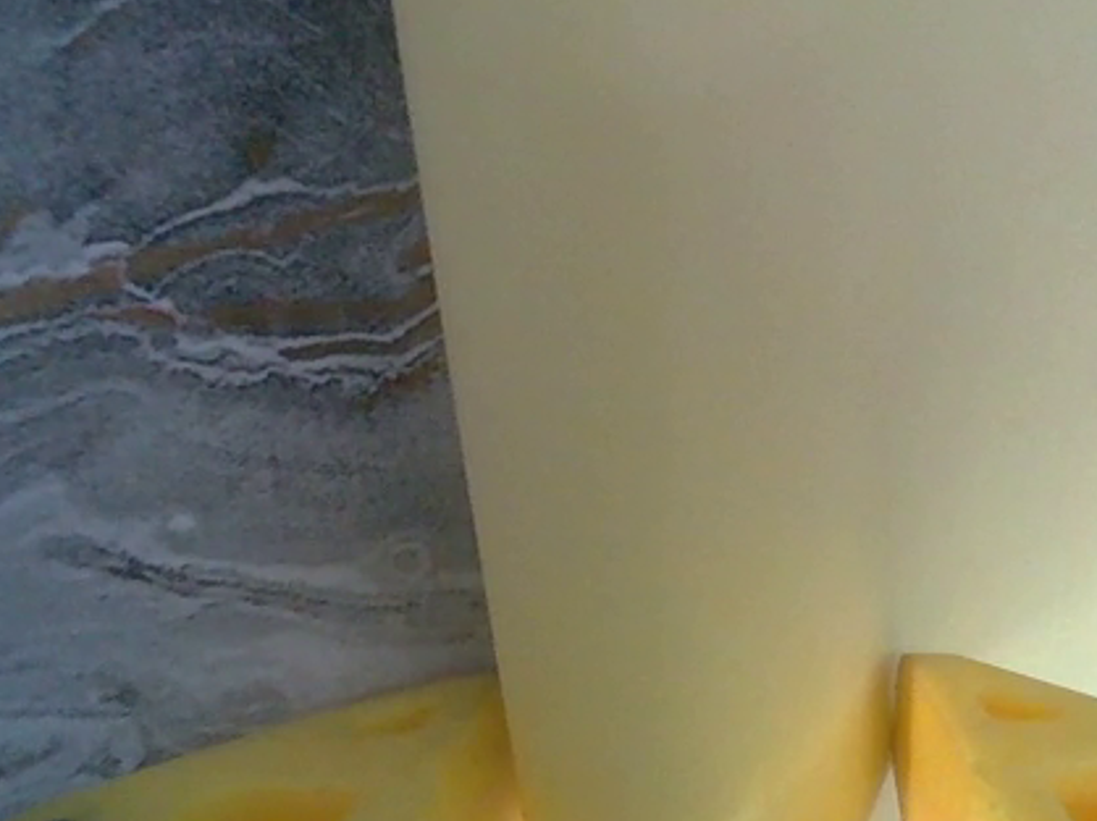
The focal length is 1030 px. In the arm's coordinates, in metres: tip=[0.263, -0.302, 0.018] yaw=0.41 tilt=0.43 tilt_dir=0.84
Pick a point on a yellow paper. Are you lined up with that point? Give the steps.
Yellow paper: at (851, 38)
Going straight down, the gripper lands at: (694, 714)
Offset right in the image ~ 0.011 m
Offset up in the image ~ 0.058 m
Image right, in the arm's axes = (cos(yaw), sin(yaw)) = (cos(0.41), sin(0.41)) = (0.917, 0.399)
Image up, in the arm's axes = (-sin(yaw), cos(yaw)) = (-0.399, 0.917)
Move = offset right * image right + offset up * image up = 0.011 * (0.917, 0.399) + 0.058 * (-0.399, 0.917) = (-0.013, 0.058) m
New position = tip + move = (0.263, -0.302) + (-0.013, 0.058) = (0.250, -0.244) m
Distance to move = sqrt((-0.013)**2 + 0.058**2) = 0.059 m
Lined up (within 0.02 m)? 0.059 >= 0.02, so no
